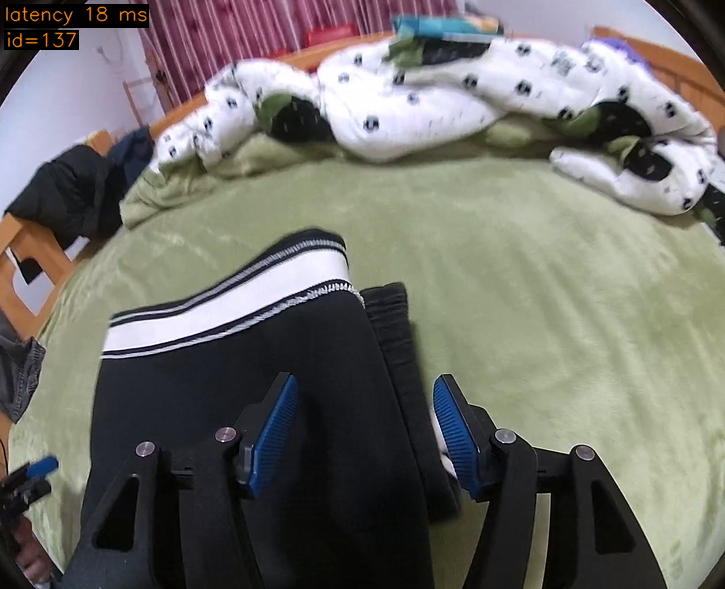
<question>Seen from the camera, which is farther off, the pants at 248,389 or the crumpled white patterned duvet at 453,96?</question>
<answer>The crumpled white patterned duvet.</answer>
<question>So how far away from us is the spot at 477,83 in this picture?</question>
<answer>Roughly 13.6 inches.</answer>
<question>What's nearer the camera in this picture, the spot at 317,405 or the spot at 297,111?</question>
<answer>The spot at 317,405.</answer>
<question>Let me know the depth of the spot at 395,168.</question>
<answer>Roughly 17.6 inches.</answer>
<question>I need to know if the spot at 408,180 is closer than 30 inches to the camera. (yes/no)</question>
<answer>Yes.</answer>
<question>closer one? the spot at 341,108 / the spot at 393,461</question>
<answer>The spot at 393,461.</answer>
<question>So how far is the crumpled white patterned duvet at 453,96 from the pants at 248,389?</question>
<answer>Roughly 19.6 inches.</answer>
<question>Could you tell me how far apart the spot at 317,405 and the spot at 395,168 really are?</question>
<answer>Roughly 16.9 inches.</answer>
